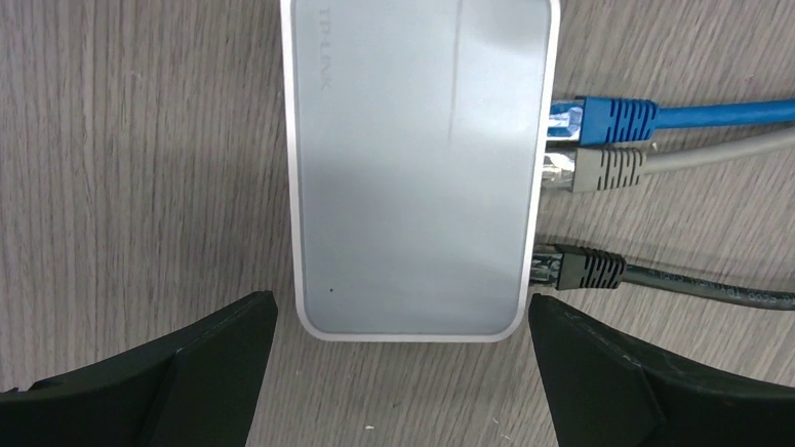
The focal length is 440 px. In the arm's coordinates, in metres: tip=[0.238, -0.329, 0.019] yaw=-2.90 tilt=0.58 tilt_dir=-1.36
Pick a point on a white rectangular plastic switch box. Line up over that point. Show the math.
White rectangular plastic switch box: at (420, 76)
Going straight down, the gripper lands at: (399, 301)
Offset right in the picture ≈ 0.006 m
Offset up in the picture ≈ 0.070 m
Picture right, in the arm's axes = (cos(yaw), sin(yaw)) = (cos(-2.90), sin(-2.90)) = (-0.971, -0.239)
Picture up, in the arm's axes = (-sin(yaw), cos(yaw)) = (0.239, -0.971)
Move = offset right * picture right + offset up * picture up = 0.006 * (-0.971, -0.239) + 0.070 * (0.239, -0.971) = (0.011, -0.069) m
Target = tip + move = (0.238, -0.329) + (0.011, -0.069) = (0.249, -0.398) m
Distance to move = sqrt(0.011^2 + (-0.069)^2) = 0.070 m
Lined up to begin with (within 0.02 m)? 0.070 >= 0.02, so no
